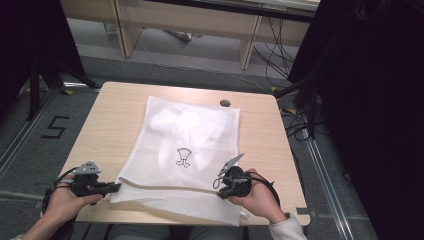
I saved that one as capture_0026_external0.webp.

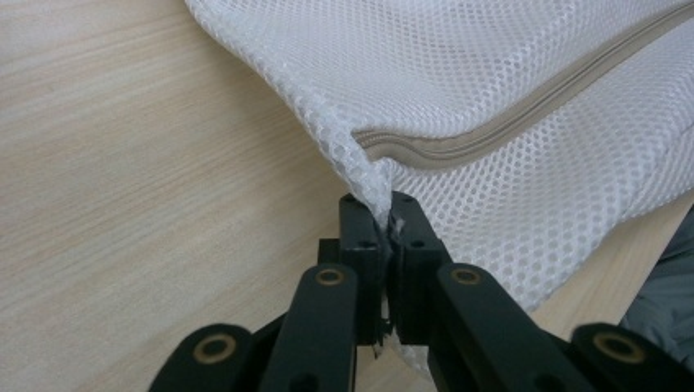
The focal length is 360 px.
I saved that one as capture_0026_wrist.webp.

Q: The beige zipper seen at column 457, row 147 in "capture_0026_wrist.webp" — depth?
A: 146 mm
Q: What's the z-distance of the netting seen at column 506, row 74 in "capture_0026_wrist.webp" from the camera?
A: 166 mm
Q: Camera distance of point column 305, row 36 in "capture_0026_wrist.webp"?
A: 171 mm
